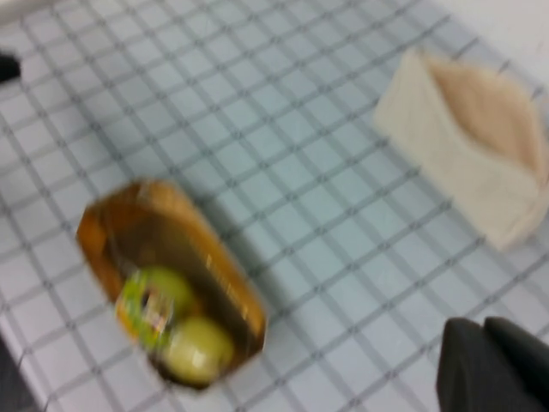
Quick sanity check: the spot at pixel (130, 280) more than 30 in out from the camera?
no
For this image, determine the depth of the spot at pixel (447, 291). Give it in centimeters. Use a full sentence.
The z-distance from the camera to the spot at pixel (447, 291) is 49.1 cm.
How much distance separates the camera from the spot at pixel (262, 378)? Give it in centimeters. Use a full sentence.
Measured from the camera, the spot at pixel (262, 378) is 45.0 cm away.
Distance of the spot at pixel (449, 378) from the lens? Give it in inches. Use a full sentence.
The depth of the spot at pixel (449, 378) is 4.3 in.
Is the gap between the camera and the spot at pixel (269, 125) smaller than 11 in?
no
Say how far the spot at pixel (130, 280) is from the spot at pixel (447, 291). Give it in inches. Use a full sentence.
The vector from the spot at pixel (130, 280) to the spot at pixel (447, 291) has a length of 11.4 in.
